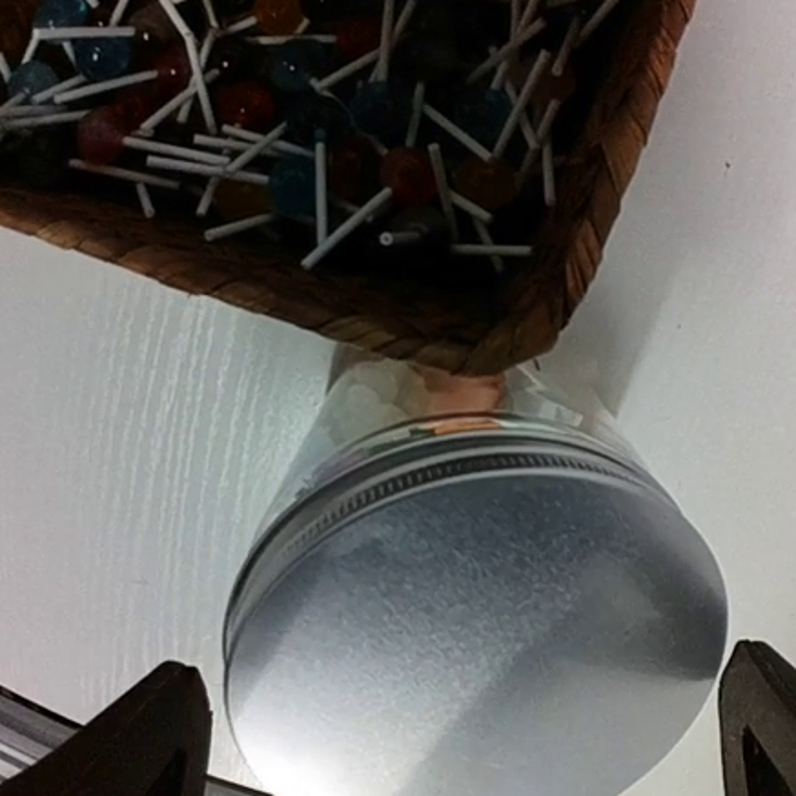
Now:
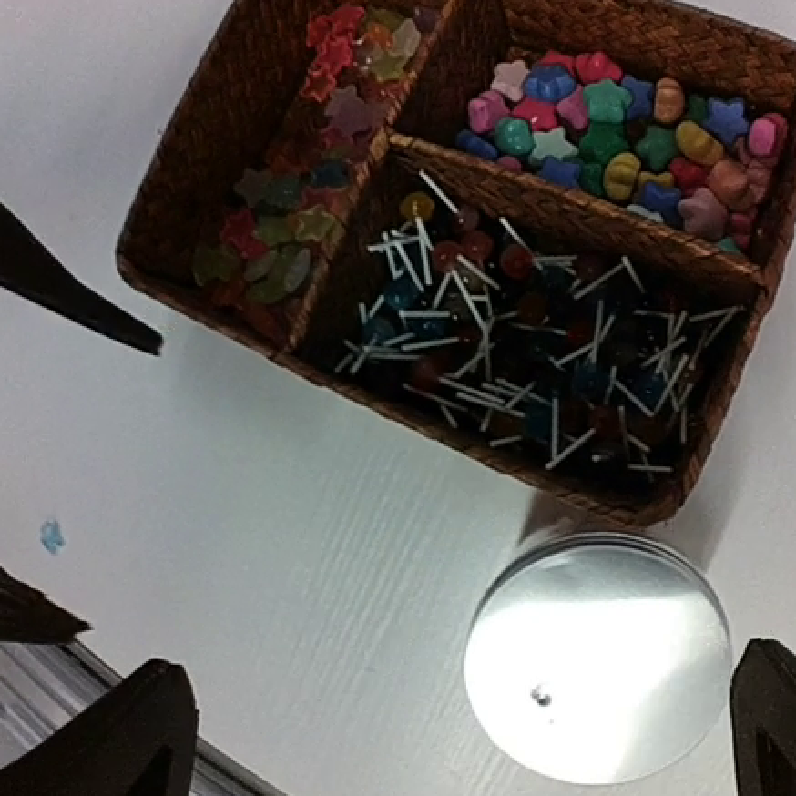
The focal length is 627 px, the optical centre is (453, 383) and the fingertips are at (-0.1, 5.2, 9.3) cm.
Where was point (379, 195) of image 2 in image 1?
out of view
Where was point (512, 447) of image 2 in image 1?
[261, 233]
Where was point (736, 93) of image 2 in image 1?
out of view
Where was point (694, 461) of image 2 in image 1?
[588, 234]
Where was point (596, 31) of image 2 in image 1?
out of view
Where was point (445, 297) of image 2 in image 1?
[131, 10]
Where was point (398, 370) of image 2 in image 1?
[58, 139]
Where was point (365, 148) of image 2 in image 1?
out of view
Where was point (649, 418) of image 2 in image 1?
[486, 163]
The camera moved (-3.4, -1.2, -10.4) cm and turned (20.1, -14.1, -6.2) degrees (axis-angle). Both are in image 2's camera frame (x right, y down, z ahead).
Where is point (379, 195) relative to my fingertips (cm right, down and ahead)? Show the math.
Same point in image 1: out of view, so can't triangulate
Depth ≈ 24.3 cm
Right of the camera ≈ -3.0 cm
Down from the camera ≈ -7.6 cm
From the fingertips = (right, down, depth) − fingertips = (-3.0, -7.6, 24.3) − (-0.1, 5.2, 9.3) = (-2.9, -12.8, 15.0) cm
Would the fingertips close on that exact spot? no
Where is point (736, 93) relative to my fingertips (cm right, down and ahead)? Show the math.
Same point in image 1: out of view, so can't triangulate
Depth ≈ 24.0 cm
Right of the camera ≈ 12.7 cm
Down from the camera ≈ -13.0 cm
From the fingertips = (right, down, depth) − fingertips = (12.7, -13.0, 24.0) − (-0.1, 5.2, 9.3) = (12.8, -18.2, 14.7) cm
Would the fingertips close on that exact spot? no
